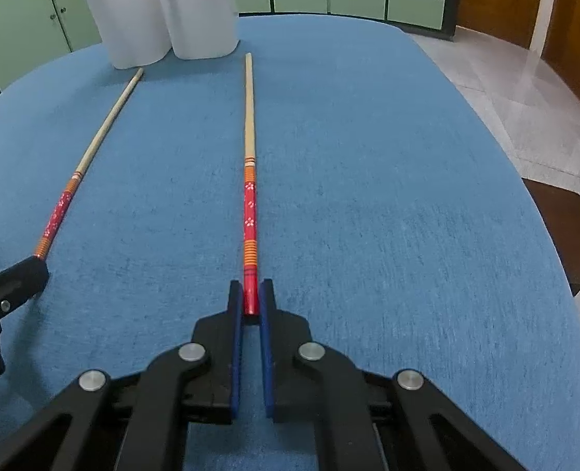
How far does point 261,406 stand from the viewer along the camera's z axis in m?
0.105

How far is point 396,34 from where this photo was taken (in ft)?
1.036

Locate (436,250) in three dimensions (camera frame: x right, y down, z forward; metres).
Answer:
(0.072, 0.008, 0.144)

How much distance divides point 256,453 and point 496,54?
7.863 feet

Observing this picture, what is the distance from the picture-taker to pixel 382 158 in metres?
0.181

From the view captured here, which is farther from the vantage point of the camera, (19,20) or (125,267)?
(19,20)

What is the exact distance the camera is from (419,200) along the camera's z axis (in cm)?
16.2

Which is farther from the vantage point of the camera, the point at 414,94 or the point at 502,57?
the point at 502,57

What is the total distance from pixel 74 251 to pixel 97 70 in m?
0.261

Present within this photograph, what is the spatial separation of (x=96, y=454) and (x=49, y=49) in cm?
176.2

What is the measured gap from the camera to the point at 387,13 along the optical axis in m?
1.543

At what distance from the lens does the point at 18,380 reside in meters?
0.099

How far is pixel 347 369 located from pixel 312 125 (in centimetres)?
16.4

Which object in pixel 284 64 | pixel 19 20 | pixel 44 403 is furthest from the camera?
pixel 19 20

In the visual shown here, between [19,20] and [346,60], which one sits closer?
[346,60]

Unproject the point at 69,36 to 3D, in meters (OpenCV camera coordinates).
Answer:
(-1.116, -1.029, 1.112)

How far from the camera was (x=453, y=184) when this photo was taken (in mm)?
169

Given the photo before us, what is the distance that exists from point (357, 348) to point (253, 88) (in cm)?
20.1

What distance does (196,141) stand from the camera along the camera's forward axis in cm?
19.1

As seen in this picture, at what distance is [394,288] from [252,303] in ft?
0.201

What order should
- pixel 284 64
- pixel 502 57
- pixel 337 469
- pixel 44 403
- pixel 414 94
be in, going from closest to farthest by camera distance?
pixel 337 469 → pixel 44 403 → pixel 414 94 → pixel 284 64 → pixel 502 57

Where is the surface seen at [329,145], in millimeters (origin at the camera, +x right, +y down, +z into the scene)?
(25, -54, 187)

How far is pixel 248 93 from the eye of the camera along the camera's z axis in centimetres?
21.6
